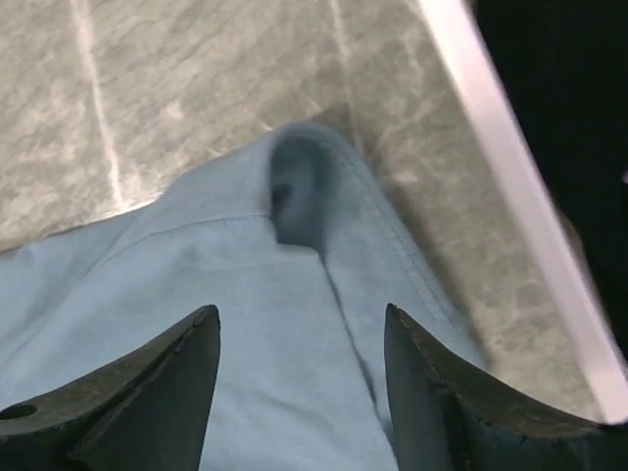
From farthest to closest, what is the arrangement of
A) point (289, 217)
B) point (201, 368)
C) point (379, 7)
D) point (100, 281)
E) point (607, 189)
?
point (100, 281), point (289, 217), point (379, 7), point (607, 189), point (201, 368)

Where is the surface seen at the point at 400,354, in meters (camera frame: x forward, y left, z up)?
(0.114, -0.019, -0.026)

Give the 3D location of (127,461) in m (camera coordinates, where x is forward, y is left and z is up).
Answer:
(0.078, 0.029, -0.035)

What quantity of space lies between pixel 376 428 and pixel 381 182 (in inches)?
4.82

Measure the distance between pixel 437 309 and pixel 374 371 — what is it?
0.04m

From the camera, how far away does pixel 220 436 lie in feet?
0.89

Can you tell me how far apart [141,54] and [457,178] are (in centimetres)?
14.7

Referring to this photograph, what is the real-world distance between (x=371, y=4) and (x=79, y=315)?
20.5 cm

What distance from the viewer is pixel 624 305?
0.20 m

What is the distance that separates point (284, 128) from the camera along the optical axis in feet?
0.72

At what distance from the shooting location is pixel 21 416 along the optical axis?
0.07m

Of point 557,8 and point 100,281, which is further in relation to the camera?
point 100,281

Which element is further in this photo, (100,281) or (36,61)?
(100,281)

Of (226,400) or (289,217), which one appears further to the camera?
(226,400)

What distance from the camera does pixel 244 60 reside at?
0.22 meters

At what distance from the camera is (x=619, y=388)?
14.1cm

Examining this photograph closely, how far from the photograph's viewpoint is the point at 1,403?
0.29 metres

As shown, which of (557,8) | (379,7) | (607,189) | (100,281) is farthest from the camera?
(100,281)

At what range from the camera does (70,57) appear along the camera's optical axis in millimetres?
235

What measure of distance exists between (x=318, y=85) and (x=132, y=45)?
3.31 inches

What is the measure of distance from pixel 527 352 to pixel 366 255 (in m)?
0.09

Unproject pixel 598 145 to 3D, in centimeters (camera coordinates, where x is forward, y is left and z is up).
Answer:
(17.8, -9.8, 3.1)

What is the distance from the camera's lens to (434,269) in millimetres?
231
